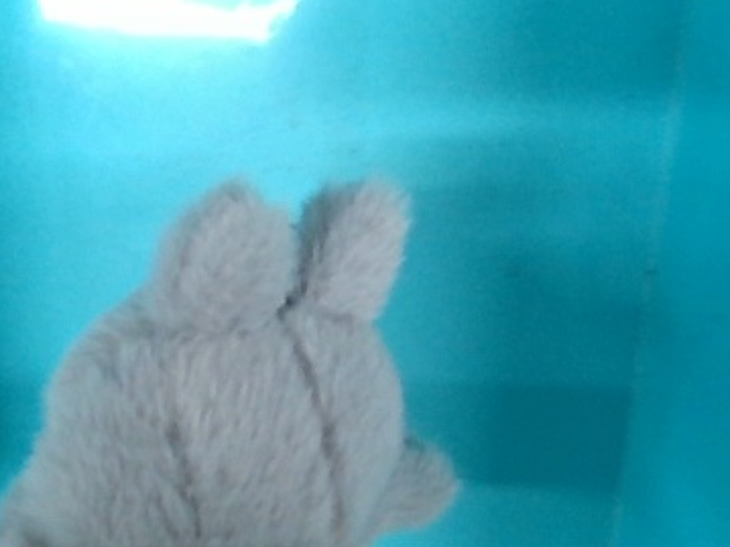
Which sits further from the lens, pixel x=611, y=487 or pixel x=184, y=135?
pixel x=611, y=487
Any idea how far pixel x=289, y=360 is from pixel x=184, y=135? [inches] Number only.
4.8
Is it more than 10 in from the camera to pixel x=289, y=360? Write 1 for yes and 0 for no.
0
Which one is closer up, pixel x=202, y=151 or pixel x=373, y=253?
pixel x=373, y=253
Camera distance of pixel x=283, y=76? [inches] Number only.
8.8
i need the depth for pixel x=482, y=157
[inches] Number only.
9.1
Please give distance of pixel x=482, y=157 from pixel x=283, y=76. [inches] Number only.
2.4
